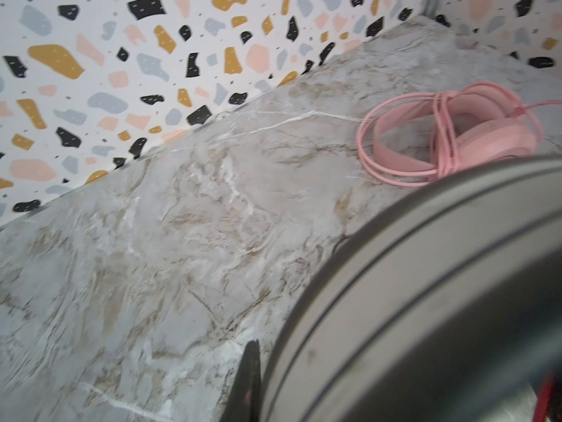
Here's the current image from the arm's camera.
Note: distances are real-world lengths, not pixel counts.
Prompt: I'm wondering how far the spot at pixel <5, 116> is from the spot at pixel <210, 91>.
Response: Approx. 34.3 centimeters.

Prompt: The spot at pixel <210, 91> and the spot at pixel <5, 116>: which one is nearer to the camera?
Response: The spot at pixel <5, 116>.

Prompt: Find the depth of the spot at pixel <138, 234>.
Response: Approx. 40.9 centimeters.

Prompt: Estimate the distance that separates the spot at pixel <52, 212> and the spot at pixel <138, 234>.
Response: Approx. 21.3 centimeters.

